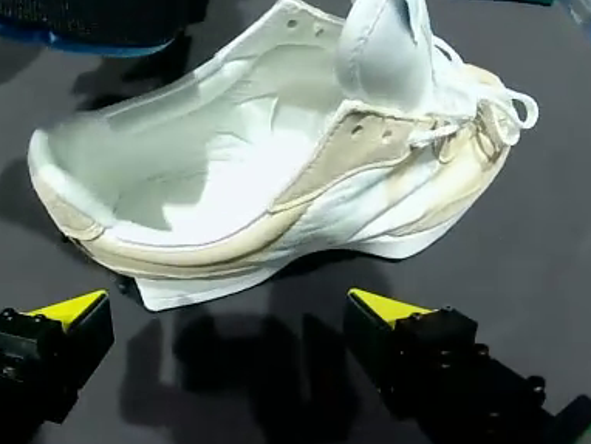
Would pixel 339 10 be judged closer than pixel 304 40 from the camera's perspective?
No

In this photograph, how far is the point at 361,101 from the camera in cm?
9.4

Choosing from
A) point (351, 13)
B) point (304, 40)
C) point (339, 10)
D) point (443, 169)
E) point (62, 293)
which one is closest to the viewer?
point (351, 13)

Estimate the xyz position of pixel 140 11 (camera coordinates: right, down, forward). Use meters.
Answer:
(-0.040, -0.056, 0.067)

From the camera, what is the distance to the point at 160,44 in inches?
2.92

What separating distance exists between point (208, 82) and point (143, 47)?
0.06 metres

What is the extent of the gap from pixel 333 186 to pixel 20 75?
0.37 meters

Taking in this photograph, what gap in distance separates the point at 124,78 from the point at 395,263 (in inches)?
10.43

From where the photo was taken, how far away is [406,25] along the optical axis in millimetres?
78

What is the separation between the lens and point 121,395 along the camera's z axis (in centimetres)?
16.3

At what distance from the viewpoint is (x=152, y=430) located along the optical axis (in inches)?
6.22

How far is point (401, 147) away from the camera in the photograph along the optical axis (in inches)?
4.66

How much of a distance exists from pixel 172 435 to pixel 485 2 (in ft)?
1.80

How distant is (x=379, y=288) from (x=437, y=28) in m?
0.27

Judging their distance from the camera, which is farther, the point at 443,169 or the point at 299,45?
the point at 443,169

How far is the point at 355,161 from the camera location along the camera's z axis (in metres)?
0.11

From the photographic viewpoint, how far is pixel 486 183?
179mm

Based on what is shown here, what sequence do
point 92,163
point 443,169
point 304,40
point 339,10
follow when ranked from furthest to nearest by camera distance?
point 339,10 → point 443,169 → point 304,40 → point 92,163

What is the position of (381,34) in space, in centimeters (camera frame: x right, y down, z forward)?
(2.5, -4.8, 7.5)

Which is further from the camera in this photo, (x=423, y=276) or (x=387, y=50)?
(x=423, y=276)

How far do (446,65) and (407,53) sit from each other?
6.3cm

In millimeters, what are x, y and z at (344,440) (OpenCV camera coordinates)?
(36, 131, 165)

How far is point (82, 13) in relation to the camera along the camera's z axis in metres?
0.05
